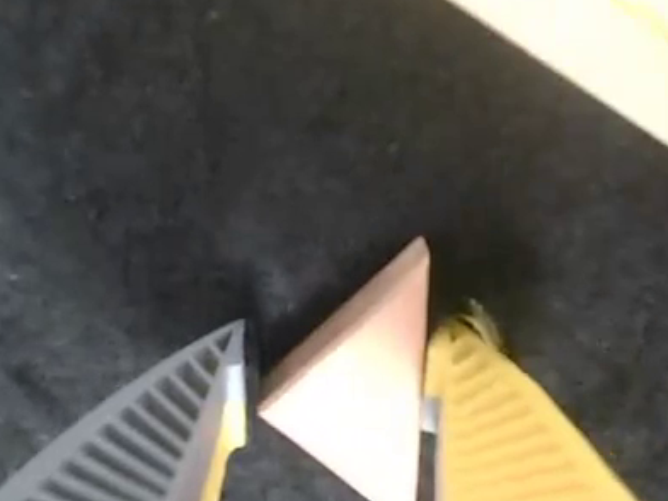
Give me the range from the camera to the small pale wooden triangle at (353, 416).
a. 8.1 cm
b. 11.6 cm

b

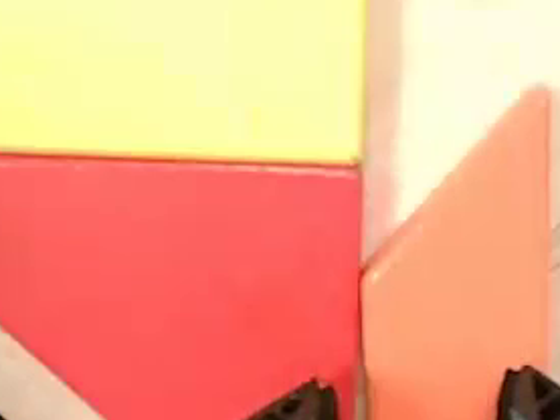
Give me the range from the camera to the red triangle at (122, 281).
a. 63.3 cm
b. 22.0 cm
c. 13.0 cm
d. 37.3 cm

c

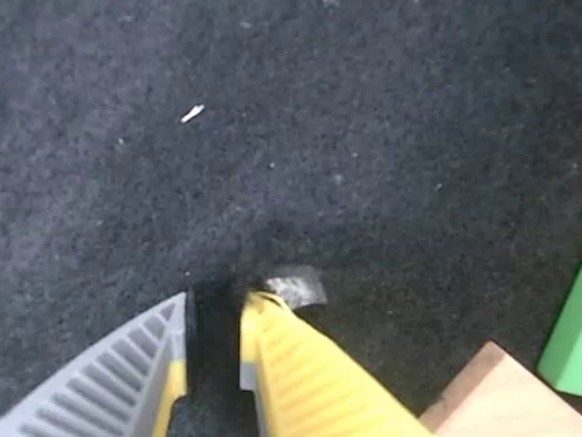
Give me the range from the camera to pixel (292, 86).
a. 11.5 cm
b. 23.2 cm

a

